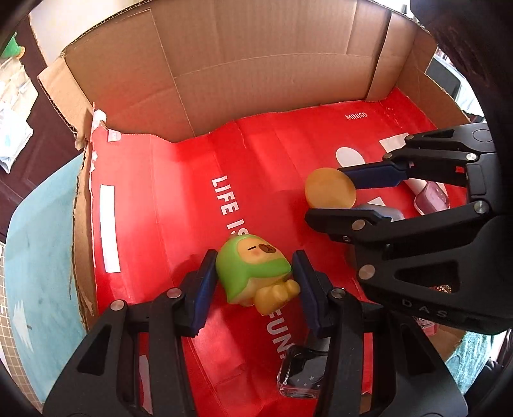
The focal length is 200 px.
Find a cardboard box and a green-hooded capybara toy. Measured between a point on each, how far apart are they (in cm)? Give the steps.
Cardboard box: at (175, 70), depth ~ 11.0 cm
Green-hooded capybara toy: at (253, 271), depth ~ 9.0 cm
Offset across the image ~ 14.1 cm
Depth offset = 11.0 - 9.0 = 2.0 cm
Total distance = sqrt(offset across the image**2 + depth offset**2) = sqrt(14.1**2 + 2.0**2) = 14.2 cm
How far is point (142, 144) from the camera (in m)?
0.14
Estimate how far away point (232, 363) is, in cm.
9.5
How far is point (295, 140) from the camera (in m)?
0.17
